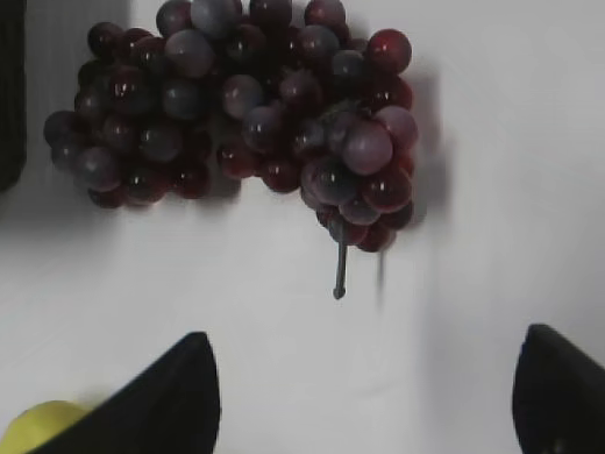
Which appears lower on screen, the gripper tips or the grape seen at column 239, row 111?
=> The gripper tips are lower in the image.
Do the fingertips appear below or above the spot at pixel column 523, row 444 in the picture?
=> In the picture, the fingertips are above the spot at pixel column 523, row 444.
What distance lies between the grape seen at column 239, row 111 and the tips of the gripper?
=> The gap is 14.7 cm.
